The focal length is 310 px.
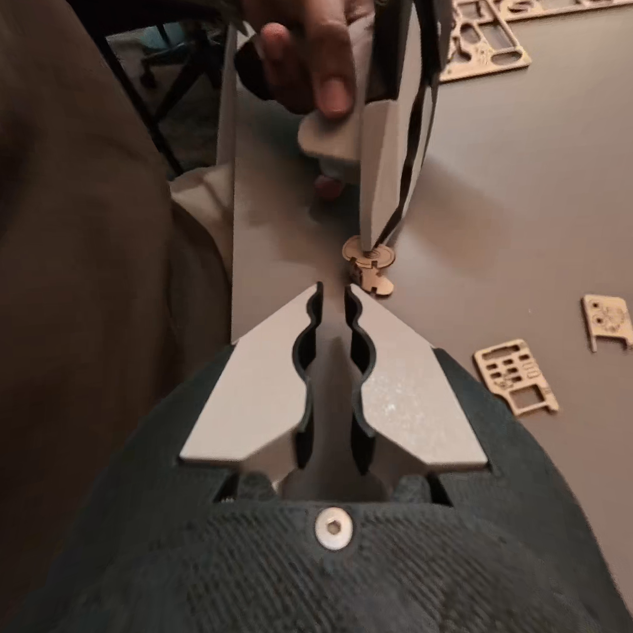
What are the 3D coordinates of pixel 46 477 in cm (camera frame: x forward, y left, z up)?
(13.3, 10.8, -6.5)

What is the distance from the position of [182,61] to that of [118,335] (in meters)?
1.620

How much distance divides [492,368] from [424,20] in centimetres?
17.3

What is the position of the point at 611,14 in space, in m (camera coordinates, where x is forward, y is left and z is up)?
(0.262, -0.269, 0.275)

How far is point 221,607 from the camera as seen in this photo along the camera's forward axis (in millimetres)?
43

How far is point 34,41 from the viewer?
0.135m

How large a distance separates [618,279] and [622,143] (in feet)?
0.386

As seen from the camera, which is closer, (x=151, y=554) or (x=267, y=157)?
(x=151, y=554)

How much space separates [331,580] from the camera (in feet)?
0.146

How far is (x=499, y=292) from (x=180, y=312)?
181 mm

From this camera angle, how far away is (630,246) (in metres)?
0.177

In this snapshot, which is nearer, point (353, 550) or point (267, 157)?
point (353, 550)

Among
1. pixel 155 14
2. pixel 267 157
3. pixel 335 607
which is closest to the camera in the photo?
pixel 335 607

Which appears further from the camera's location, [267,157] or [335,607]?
[267,157]

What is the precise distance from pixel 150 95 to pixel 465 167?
5.253 ft

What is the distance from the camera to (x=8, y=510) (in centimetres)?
12.5

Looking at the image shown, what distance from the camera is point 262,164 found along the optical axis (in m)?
0.218

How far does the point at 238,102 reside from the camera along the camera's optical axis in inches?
9.57

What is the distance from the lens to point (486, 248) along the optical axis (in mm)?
183

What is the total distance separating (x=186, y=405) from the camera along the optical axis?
3.05 inches

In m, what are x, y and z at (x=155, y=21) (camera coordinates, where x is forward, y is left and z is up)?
(0.313, 0.156, 0.289)

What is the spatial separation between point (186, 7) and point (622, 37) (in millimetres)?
386

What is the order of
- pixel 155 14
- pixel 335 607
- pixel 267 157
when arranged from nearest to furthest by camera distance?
pixel 335 607 → pixel 267 157 → pixel 155 14
